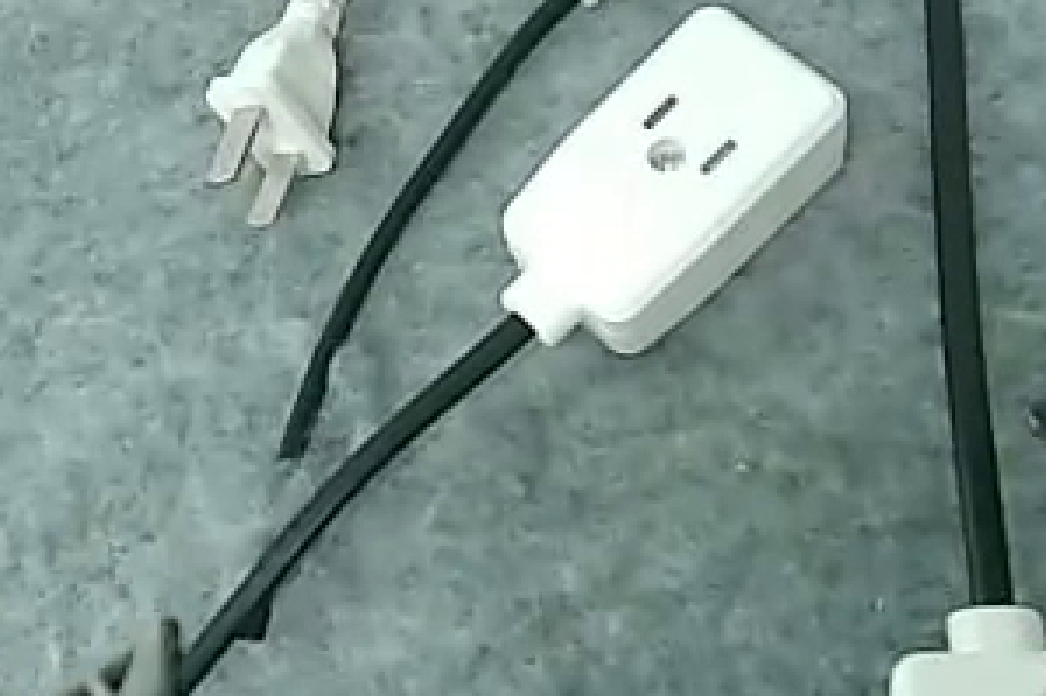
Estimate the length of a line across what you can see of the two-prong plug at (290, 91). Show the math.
Actual size: about 2.3 cm
Edges: (211, 85), (337, 96)
Size in the image = sqrt((337 - 211)^2 + (96 - 85)^2) = 126 px
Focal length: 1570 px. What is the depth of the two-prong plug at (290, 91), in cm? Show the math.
Distance = focal length * actual size / size in the image = 1570 * 2.3 / 126 = 28.7 cm
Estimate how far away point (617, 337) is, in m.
0.24
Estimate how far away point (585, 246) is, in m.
0.24
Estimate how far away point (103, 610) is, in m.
0.26
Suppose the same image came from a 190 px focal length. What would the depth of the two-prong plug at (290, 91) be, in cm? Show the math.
Distance = focal length * actual size / size in the image = 190 * 2.3 / 126 = 3.5 cm
